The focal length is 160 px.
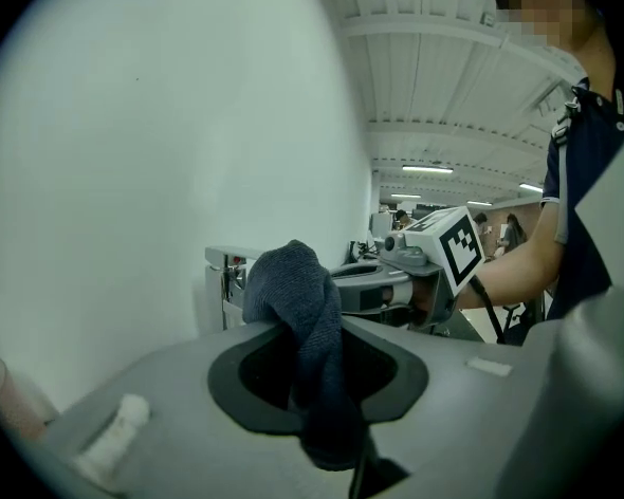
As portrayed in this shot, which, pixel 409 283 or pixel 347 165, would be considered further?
pixel 347 165

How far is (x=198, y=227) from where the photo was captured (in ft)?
0.67

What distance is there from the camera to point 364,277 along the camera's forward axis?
0.15 m

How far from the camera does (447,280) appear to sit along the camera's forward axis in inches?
5.06

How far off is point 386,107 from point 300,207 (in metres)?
2.56

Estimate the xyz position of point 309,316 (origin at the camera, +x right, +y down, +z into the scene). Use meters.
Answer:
(-0.001, 0.039, 0.089)

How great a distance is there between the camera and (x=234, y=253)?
0.540 feet

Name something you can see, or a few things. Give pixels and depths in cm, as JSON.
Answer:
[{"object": "dark blue cloth", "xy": [296, 289], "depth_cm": 9.4}, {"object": "chrome faucet", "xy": [224, 282], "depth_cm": 17.3}]

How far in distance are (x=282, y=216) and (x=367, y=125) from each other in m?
2.86

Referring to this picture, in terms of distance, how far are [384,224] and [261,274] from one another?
4.36 m

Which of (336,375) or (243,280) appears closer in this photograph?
(336,375)

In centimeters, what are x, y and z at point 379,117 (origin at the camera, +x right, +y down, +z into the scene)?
(110.5, -213.2, 200.9)

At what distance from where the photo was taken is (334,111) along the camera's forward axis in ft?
2.30

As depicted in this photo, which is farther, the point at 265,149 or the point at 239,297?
the point at 265,149

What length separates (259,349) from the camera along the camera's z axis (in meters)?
0.07

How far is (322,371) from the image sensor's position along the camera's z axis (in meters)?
0.09

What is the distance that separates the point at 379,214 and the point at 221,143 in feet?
14.43

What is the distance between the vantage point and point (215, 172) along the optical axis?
21.3 centimetres
